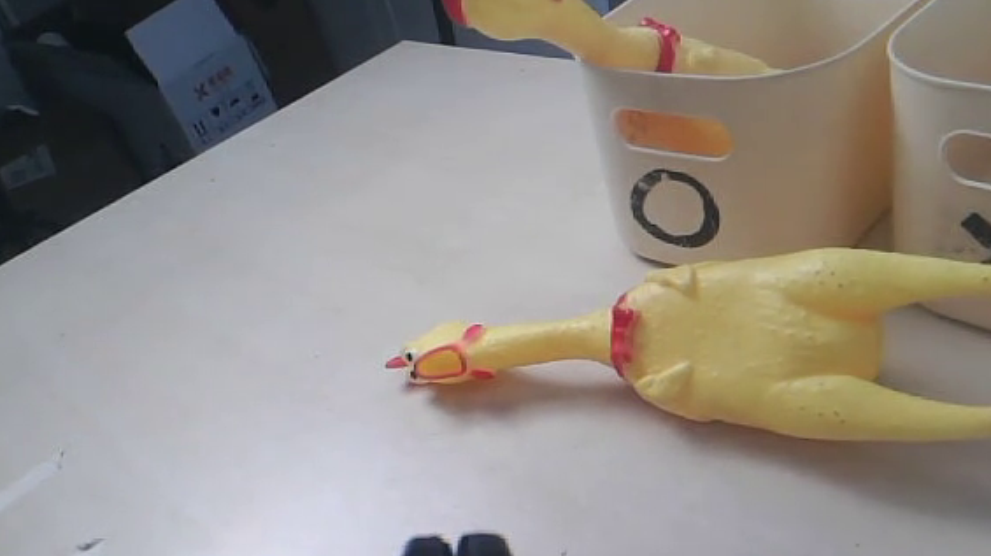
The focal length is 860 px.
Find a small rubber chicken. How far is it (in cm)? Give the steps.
Position in the image: (767, 342)
Edges: (702, 419), (706, 263)
Size in the image = sqrt((706 - 702)**2 + (419 - 263)**2) = 156 px
Physical size ~ 8.3 cm
Distance from the camera = focal length * physical size / size in the image = 860 * 8.3 / 156 = 45.8 cm
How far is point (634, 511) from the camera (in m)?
0.435
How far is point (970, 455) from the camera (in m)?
0.409
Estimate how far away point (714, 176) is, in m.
0.506
